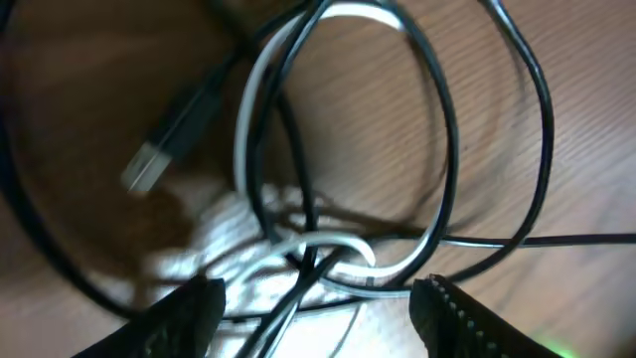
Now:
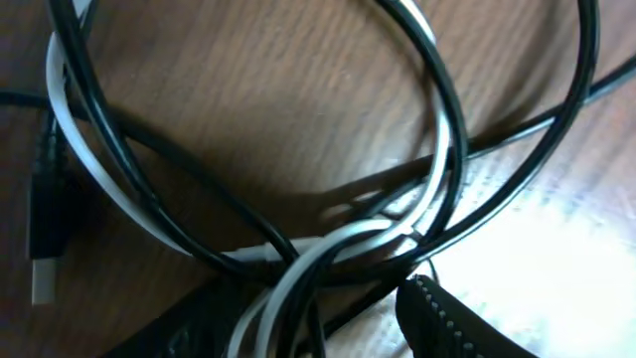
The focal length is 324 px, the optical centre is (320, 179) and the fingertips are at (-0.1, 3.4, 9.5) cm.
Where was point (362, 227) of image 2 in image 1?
[359, 246]
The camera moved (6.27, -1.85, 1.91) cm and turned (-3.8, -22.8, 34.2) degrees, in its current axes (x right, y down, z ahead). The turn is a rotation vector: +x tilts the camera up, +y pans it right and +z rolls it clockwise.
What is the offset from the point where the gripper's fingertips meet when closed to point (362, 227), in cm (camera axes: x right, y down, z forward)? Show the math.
In image 1: (359, 246)
Lens distortion: small
Corrected for the turn = (359, 246) rotated by (3.8, 22.8, -34.2) degrees = (527, 154)
Parallax in x = 527 - 362 = 165 px
Pixels from centre = 527 - 320 = 207 px
Depth = (focal length * move right - pixels from centre * move ahead) / parallax = (324 * 6.27 - 207 * 1.91) / 165 = (2031.48 - 395.37) / 165 = 1636.11 / 165 = 9.9 cm
Right of the camera = (x - centre x) * depth / focal length = (362 - 320) * 9.9 / 324 = 1.3 cm
Down from the camera = (y - centre y) * depth / focal length = (227 - 179) * 9.9 / 324 = 1.5 cm
From the fingertips = (right, down, depth) - fingertips = (1.3, 1.5, 9.9) - (-0.1, 3.4, 9.5) = (1.4, -1.9, 0.4) cm
Would the fingertips close on that exact spot? maybe
